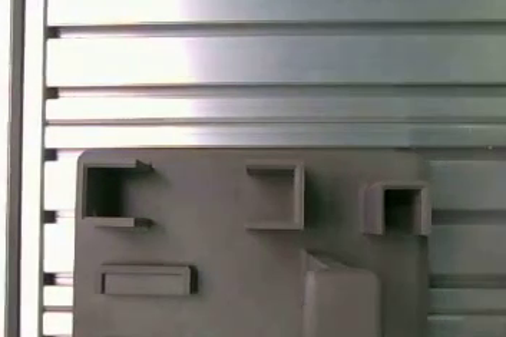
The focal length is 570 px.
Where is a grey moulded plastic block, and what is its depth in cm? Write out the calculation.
Location: (217, 225)
Endpoints: (73, 306), (427, 306)
Apparent size = 427 - 73 = 354 px
True size: about 21.9 cm
Distance from the camera = focal length * true size / apparent size = 570 * 21.9 / 354 = 35.3 cm
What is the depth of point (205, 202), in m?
0.354
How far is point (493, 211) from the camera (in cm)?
35.3
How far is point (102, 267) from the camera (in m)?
0.344
